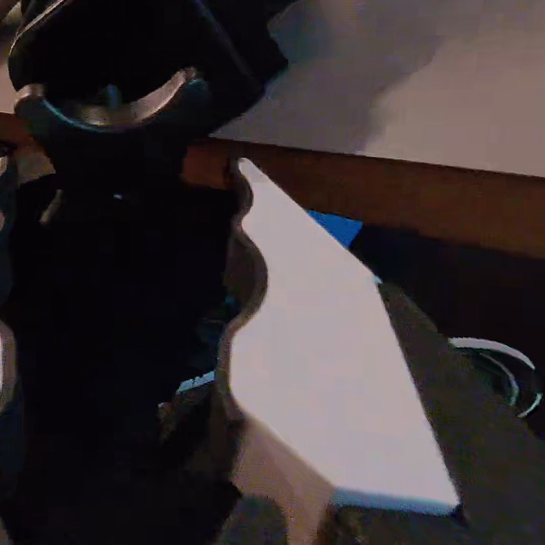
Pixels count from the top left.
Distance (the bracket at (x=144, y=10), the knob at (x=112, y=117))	4 cm
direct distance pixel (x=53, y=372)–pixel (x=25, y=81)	30 cm
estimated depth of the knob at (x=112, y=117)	12 cm
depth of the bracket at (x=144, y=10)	14 cm
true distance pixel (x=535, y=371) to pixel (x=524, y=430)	84 cm
